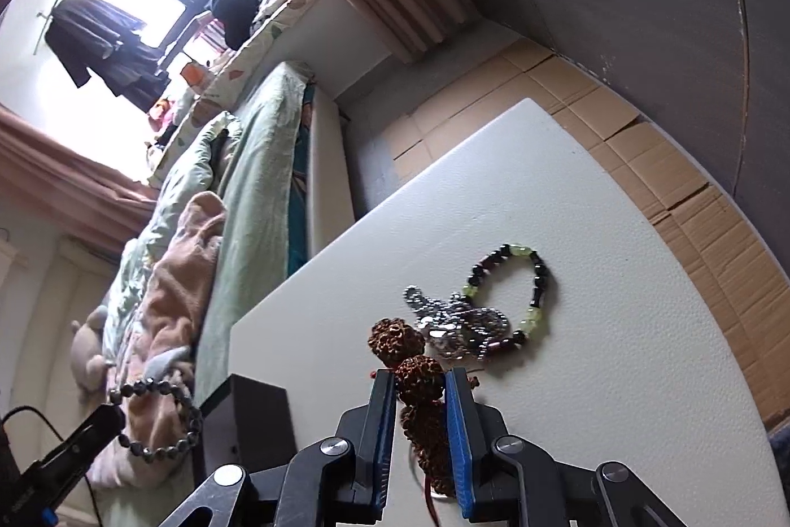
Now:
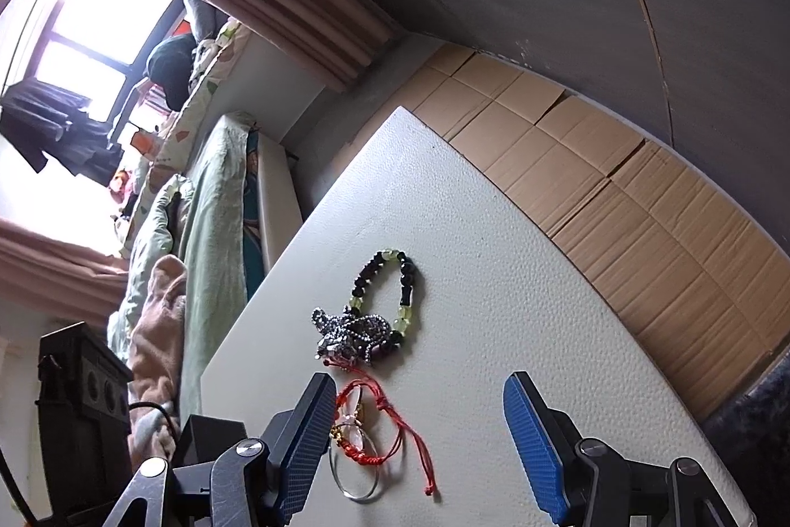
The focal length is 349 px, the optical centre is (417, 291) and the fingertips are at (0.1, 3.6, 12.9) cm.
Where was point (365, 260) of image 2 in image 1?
[484, 249]
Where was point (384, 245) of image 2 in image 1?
[509, 238]
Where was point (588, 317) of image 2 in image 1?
[716, 357]
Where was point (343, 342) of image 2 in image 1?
[454, 331]
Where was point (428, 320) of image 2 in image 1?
[558, 327]
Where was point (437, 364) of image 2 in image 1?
[564, 373]
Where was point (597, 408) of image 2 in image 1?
[710, 437]
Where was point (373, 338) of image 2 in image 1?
[490, 333]
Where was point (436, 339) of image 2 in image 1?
[565, 347]
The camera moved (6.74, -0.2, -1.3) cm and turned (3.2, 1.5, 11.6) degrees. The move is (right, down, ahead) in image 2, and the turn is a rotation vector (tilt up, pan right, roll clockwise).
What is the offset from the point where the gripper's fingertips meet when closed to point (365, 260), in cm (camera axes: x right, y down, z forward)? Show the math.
Same point in image 1: (484, 249)
Lens distortion: small
Without the rotation = (484, 249) rotated by (-3.2, -1.5, -11.6) degrees = (467, 257)
Disparity in x = 467 − 365 = 102 px
Pixels from centre = 467 − 417 = 50 px
Depth = (focal length × move right − pixels from centre × move ahead) / disparity = (349 × 6.74 − 50 × (-1.3)) / 102 = (2352.26 − (-65)) / 102 = 2417.26 / 102 = 23.7 cm
Right of the camera = (x − centre x) × depth / focal length = (365 − 417) × 23.7 / 349 = -3.5 cm
Down from the camera = (y − centre y) × depth / focal length = (260 − 291) × 23.7 / 349 = -2.1 cm
Offset = (right, down, depth) − fingertips = (-3.5, -2.1, 23.7) − (0.1, 3.6, 12.9) = (-3.6, -5.7, 10.8) cm
Is that point where the fingertips would close? no
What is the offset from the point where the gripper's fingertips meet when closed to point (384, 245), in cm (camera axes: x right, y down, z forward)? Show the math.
Same point in image 1: (509, 238)
Lens distortion: small
Without the rotation = (509, 238) rotated by (-3.2, -1.5, -11.6) degrees = (488, 242)
Disparity in x = 488 − 384 = 104 px
Pixels from centre = 488 − 417 = 71 px
Depth = (focal length × move right − pixels from centre × move ahead) / disparity = (349 × 6.74 − 71 × (-1.3)) / 104 = (2352.26 − (-92.3)) / 104 = 2444.56 / 104 = 23.5 cm
Right of the camera = (x − centre x) × depth / focal length = (384 − 417) × 23.5 / 349 = -2.2 cm
Down from the camera = (y − centre y) × depth / focal length = (245 − 291) × 23.5 / 349 = -3.1 cm
Offset = (right, down, depth) − fingertips = (-2.2, -3.1, 23.5) − (0.1, 3.6, 12.9) = (-2.3, -6.7, 10.6) cm
Is that point where the fingertips would close? no
